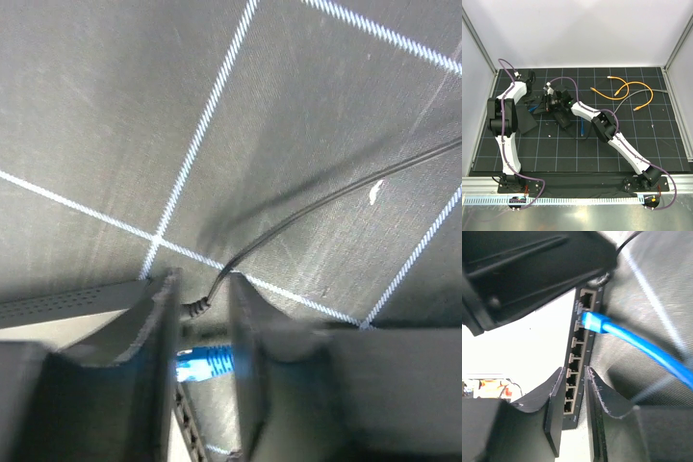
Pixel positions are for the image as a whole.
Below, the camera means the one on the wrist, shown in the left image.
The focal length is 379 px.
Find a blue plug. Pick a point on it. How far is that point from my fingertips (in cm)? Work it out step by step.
Where the fingertips would meet: at (204, 279), depth: about 14.9 cm
Blue plug: at (207, 364), depth: about 17.1 cm
Ahead = object depth - fingertip depth = 17.1 - 14.9 = 2.2 cm
Right of the fingertips: about 0.1 cm
Down from the fingertips: about 4.1 cm
Straight-line distance = sqrt(ahead^2 + right^2 + down^2) = sqrt(2.2^2 + 0.1^2 + 4.1^2) = 4.7 cm
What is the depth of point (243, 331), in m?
0.094
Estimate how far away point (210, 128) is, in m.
0.149
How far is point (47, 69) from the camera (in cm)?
14.6
